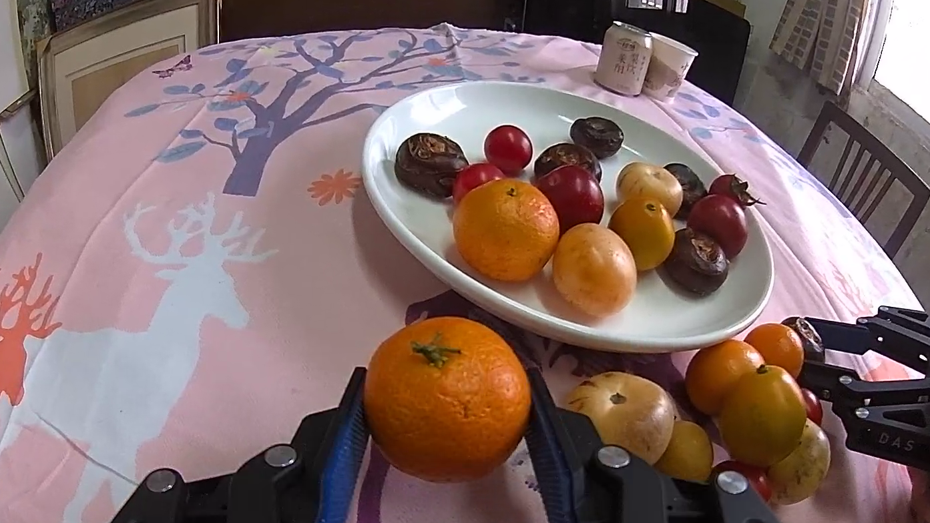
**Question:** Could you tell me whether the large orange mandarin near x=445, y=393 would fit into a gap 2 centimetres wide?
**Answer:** No.

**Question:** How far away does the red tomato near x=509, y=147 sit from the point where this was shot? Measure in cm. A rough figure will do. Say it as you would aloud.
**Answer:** Twenty-four centimetres.

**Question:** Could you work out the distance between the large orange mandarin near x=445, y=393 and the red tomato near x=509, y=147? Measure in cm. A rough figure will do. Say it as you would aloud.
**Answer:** Nineteen centimetres.

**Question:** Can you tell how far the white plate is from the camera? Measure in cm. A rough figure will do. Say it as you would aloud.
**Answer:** Eighteen centimetres.

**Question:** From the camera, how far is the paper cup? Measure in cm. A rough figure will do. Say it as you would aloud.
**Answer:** Forty-two centimetres.

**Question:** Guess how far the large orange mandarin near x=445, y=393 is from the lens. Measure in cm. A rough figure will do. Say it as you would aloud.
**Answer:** Nine centimetres.

